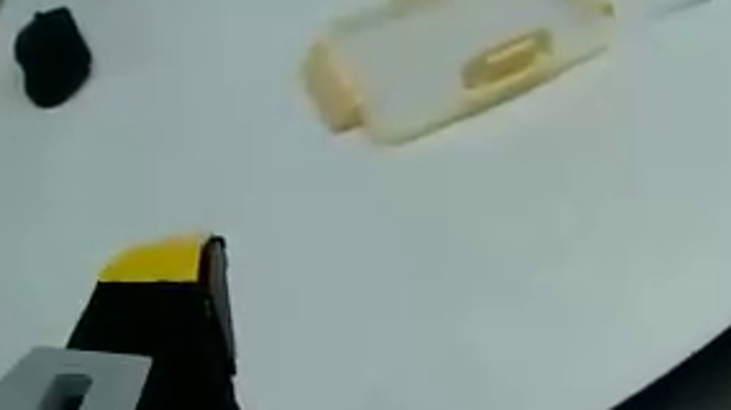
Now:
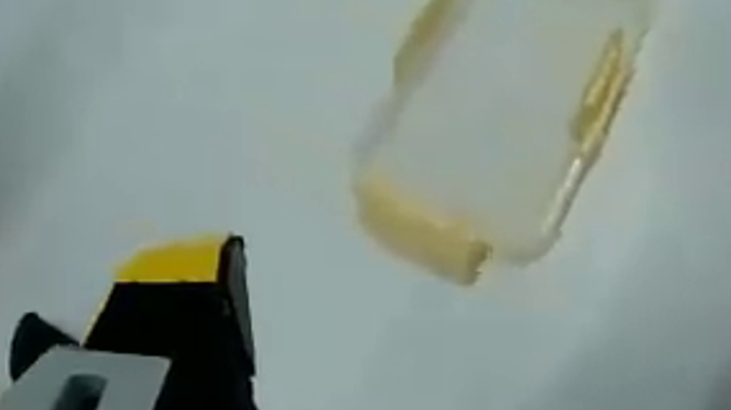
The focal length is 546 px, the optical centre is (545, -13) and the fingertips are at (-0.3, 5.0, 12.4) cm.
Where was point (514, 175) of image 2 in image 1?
[417, 89]
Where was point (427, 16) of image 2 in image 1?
out of view
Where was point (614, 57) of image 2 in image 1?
[531, 46]
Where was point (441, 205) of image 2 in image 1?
[357, 81]
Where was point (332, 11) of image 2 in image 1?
out of view
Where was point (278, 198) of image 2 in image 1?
[262, 27]
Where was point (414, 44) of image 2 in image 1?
out of view
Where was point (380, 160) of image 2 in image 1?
[342, 39]
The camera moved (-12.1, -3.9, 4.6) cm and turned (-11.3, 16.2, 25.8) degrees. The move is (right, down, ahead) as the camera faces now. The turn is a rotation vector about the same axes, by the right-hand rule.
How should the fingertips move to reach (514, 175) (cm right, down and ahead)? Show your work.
In image 1: (417, 89)
Lens distortion: small
Without the rotation = (417, 89) rotated by (11.3, -16.2, -25.8) degrees = (289, 72)
Disparity in x = 289 - 514 = -225 px
Pixels from centre = 289 - 545 = -256 px
Depth = (focal length * move right - pixels from centre * move ahead) / disparity = (546 * (-12.1) - (-256) * 4.6) / (-225) = (-6606.6 - (-1177.6)) / (-225) = -5429 / (-225) = 24.1 cm
Right of the camera ≈ -1.5 cm
Down from the camera ≈ 8.7 cm
From the fingertips = (right, down, depth) - fingertips = (-1.5, 8.7, 24.1) - (-0.3, 5.0, 12.4) = (-1.2, 3.7, 11.7) cm
Is that point where the fingertips would close? no
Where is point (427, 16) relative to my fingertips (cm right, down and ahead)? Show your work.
In image 1: out of view, so can't triangulate
Depth ≈ 28.0 cm
Right of the camera = (x - centre x) * depth / focal length = (427 - 545) * 28.0 / 546 = -6.1 cm
Down from the camera = (y - centre y) * depth / focal length = (16 - (-13)) * 28.0 / 546 = 1.5 cm
From the fingertips = (right, down, depth) - fingertips = (-6.1, 1.5, 28.0) - (-0.3, 5.0, 12.4) = (-5.8, -3.5, 15.6) cm
Is that point where the fingertips would close? no
